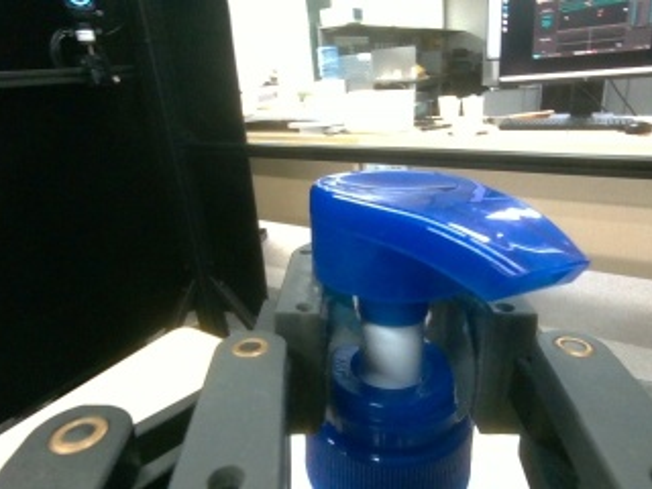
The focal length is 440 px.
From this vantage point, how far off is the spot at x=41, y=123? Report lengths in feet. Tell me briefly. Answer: 3.8 ft or so.
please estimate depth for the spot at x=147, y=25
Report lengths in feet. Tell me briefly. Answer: Approximately 4.1 ft.
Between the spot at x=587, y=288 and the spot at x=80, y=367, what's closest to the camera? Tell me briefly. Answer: The spot at x=80, y=367 sits closer.
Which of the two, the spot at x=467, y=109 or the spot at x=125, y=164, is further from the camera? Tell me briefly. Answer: My answer is the spot at x=467, y=109.
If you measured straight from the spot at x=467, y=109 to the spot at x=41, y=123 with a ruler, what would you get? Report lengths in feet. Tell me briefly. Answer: ~4.4 ft
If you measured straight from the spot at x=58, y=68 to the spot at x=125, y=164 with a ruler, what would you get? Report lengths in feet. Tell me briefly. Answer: Approximately 1.0 ft.
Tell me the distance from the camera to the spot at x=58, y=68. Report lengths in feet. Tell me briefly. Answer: The depth is 3.9 ft.
